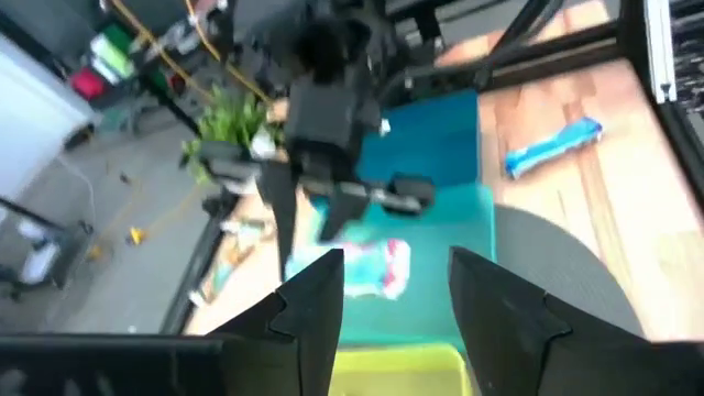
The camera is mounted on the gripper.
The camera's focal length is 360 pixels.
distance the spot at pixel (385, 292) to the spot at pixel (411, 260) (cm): 27.0
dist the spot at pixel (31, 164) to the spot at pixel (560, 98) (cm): 513.3
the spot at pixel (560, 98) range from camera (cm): 53.6
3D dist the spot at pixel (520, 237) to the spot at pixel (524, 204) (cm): 5.0
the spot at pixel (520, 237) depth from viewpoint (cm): 43.8
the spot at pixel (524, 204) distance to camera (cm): 46.3
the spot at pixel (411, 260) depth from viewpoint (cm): 48.9
